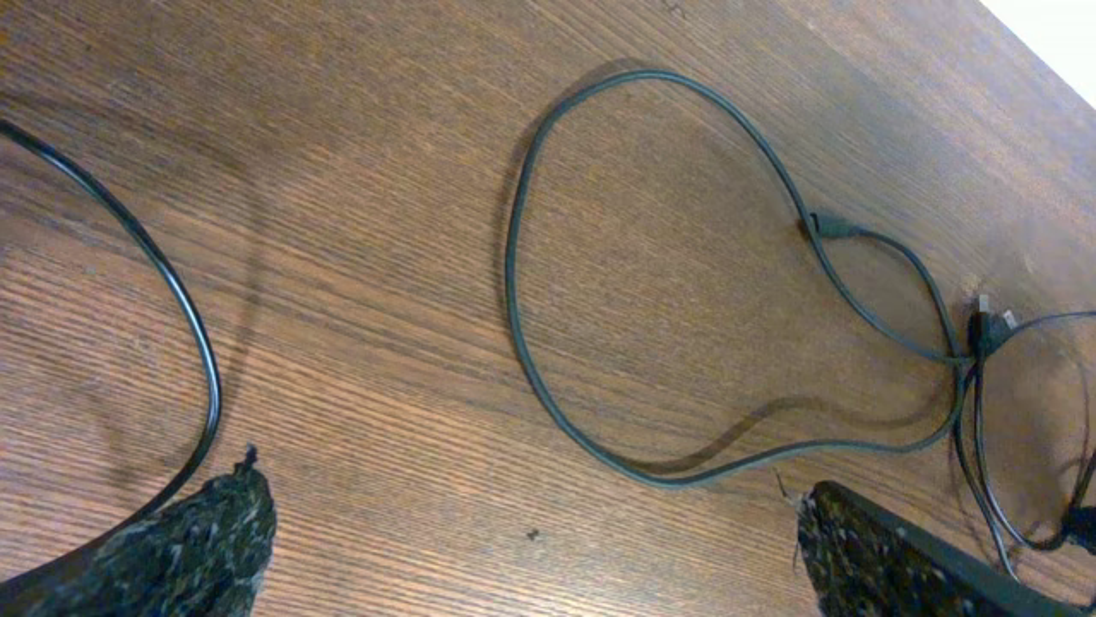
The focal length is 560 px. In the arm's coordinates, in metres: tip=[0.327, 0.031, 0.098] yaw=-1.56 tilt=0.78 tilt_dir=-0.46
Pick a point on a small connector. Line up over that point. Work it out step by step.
Small connector: pixel (831, 225)
Spot straight below the gripper: (417, 468)
Offset right in the image ~ 0.222 m
Offset up in the image ~ 0.127 m
Image right, in the arm's axes = (cos(yaw), sin(yaw)) = (cos(-1.56), sin(-1.56)) = (0.011, -1.000)
Image up, in the arm's axes = (-sin(yaw), cos(yaw)) = (1.000, 0.011)
Move = offset right * image right + offset up * image up = 0.222 * (0.011, -1.000) + 0.127 * (1.000, 0.011) = (0.129, -0.221) m
Target = tip + move = (0.327, 0.031) + (0.129, -0.221) = (0.456, -0.190) m
Length of the move = sqrt(0.129**2 + (-0.221)**2) = 0.256 m
Already lined up (within 0.02 m)? 0.256 >= 0.02, so no
